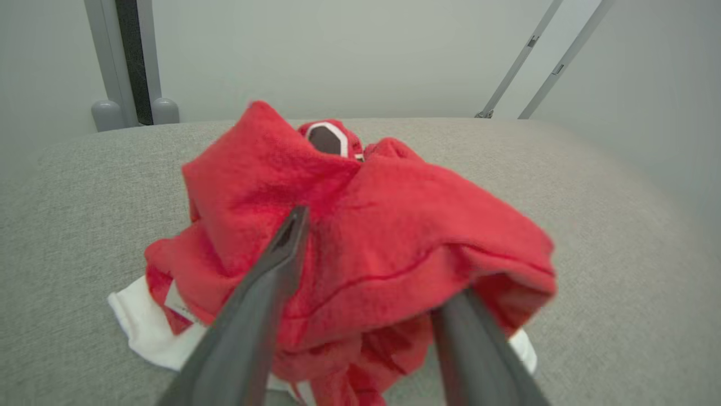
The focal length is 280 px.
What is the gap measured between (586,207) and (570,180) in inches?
2.52

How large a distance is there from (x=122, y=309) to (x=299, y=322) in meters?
0.101

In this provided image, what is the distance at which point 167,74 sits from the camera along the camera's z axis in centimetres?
42.5

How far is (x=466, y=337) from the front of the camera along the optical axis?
2.39 inches

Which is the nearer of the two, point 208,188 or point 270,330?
point 270,330

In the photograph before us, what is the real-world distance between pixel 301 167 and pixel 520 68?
1.145 metres

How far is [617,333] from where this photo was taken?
0.196 metres

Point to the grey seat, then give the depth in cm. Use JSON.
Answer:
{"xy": [591, 225], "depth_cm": 29.9}

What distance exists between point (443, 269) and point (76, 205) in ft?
0.706

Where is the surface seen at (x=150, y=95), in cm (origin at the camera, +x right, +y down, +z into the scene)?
(-33.6, -17.0, 43.3)

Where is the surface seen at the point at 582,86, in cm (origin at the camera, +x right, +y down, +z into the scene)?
(69.1, -35.2, 81.4)

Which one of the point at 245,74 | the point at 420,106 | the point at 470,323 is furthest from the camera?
the point at 420,106

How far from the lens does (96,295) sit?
0.128 m

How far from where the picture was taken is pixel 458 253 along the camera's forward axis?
69 millimetres

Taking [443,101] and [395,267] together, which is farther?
[443,101]

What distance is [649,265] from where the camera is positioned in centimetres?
28.2

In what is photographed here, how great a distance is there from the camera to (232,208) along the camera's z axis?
0.296 ft

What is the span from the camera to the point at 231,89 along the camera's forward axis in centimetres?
49.9
